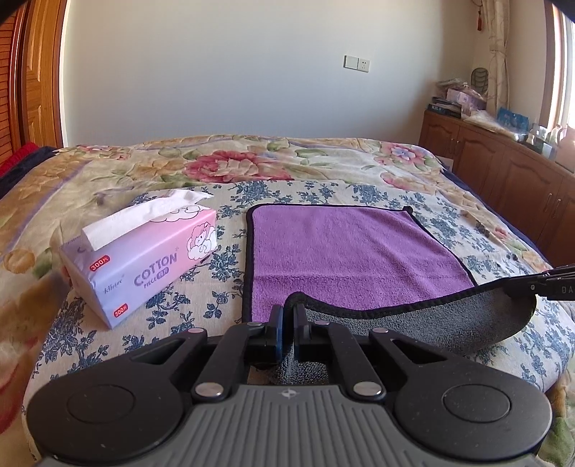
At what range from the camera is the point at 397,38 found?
48.13 inches

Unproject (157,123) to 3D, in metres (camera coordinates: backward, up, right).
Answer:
(-1.338, 0.753, -0.794)

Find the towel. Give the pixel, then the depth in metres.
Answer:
[352, 248], 0.326 metres

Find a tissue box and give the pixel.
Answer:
(144,259)

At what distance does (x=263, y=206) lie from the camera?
405mm

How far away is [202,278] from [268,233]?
11.2cm

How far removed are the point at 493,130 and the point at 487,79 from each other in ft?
2.21

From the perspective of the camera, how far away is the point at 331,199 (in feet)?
1.52

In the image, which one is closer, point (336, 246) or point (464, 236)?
point (336, 246)

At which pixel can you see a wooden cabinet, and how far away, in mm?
(503, 172), 989 mm

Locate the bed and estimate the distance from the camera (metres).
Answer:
(151, 169), 0.581 metres

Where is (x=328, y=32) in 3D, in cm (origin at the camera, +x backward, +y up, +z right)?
(-118.6, 127.9, 22.5)

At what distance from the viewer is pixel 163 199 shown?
0.22 meters

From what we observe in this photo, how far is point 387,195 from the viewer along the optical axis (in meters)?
0.52

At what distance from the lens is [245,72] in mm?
1277

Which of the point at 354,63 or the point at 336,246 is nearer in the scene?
the point at 336,246

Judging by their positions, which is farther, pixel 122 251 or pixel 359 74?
pixel 359 74

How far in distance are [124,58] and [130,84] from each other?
187mm

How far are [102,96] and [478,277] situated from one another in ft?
6.25

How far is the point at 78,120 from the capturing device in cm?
116.4

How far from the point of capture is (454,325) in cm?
18.8
